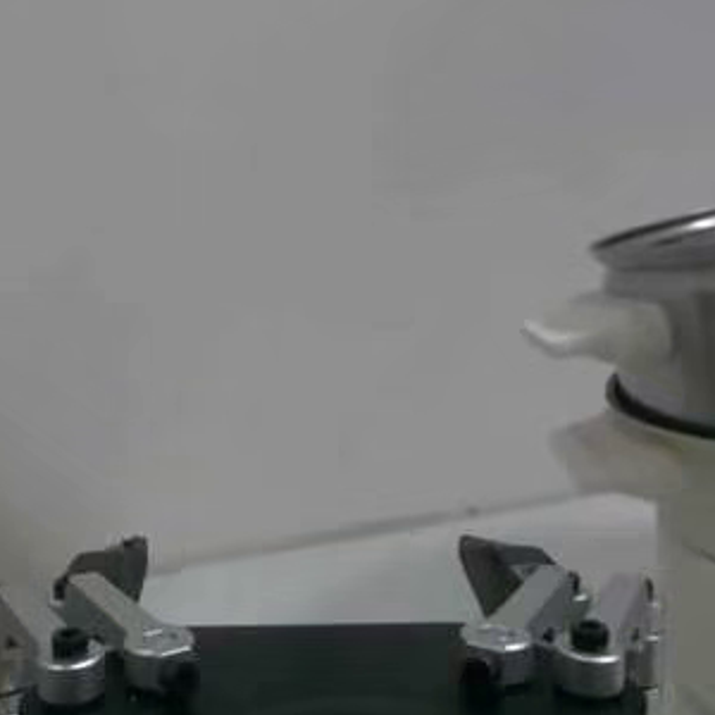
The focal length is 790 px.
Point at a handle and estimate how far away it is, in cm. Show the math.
Location: (604, 327)
Edge pixels: (538, 319), (670, 338)
Size in pixels = √((670 − 538)² + (338 − 319)²) = 133 px
Real size ≈ 5.5 cm
Distance from the camera = focal length × real size / size in pixels = 790 × 5.5 / 133 = 32.7 cm
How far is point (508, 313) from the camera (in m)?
0.64
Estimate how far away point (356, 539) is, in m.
0.67
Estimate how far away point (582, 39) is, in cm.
59.8
